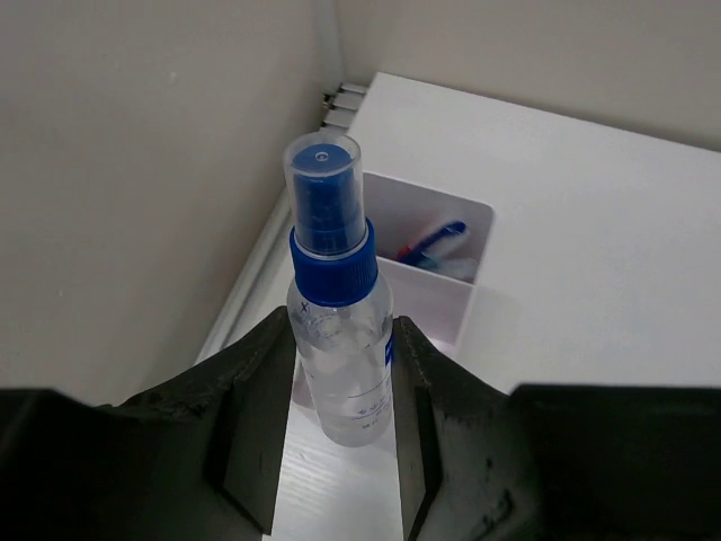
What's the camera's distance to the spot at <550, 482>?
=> About 3.1 centimetres
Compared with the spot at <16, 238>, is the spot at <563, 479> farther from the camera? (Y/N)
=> N
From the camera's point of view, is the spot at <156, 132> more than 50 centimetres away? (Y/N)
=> N
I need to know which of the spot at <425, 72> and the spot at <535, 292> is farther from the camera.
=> The spot at <425, 72>
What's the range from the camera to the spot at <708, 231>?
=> About 41.5 centimetres
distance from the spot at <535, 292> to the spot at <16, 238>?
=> About 37.0 centimetres
